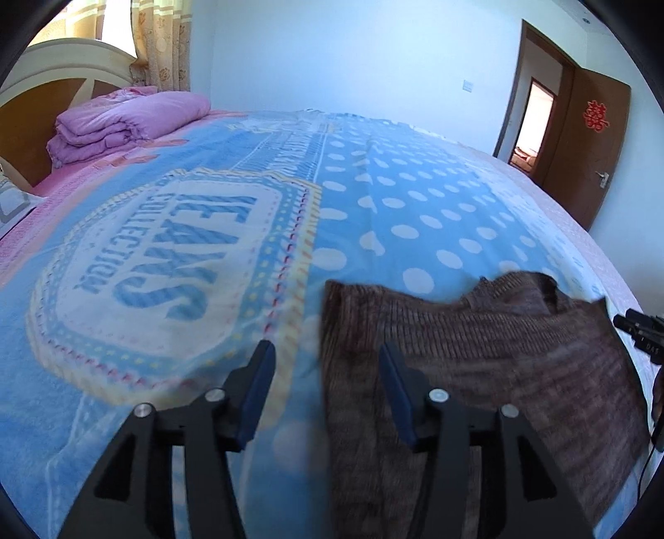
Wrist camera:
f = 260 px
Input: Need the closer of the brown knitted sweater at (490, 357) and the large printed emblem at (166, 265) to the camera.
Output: The brown knitted sweater
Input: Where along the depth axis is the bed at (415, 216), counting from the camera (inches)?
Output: 12 inches
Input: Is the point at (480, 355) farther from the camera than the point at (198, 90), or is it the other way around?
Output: The point at (198, 90)
